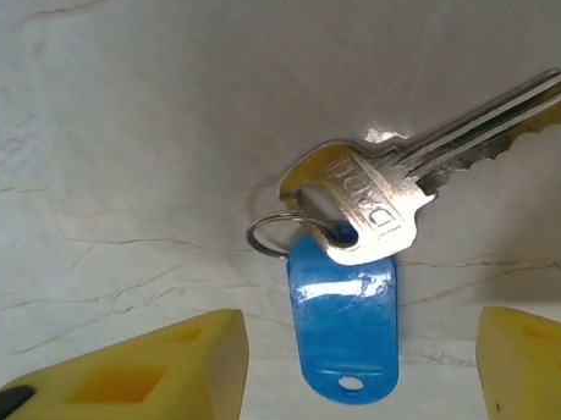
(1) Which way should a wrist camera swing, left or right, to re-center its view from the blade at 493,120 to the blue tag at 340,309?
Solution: left
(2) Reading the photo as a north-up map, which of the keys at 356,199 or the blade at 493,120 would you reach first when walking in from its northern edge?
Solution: the blade
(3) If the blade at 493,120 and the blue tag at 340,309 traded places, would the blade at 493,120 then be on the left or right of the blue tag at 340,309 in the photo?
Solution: left
